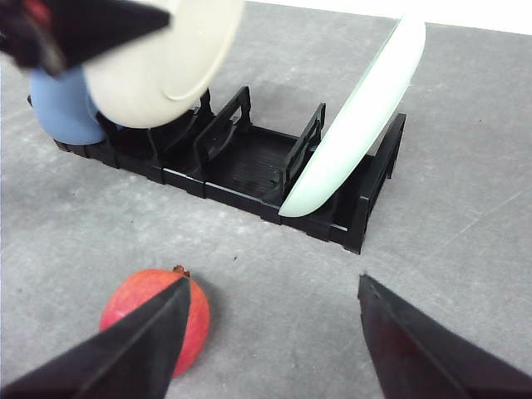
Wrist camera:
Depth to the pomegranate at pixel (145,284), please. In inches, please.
10.6

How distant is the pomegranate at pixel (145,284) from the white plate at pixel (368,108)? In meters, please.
0.195

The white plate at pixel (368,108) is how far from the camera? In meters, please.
0.237

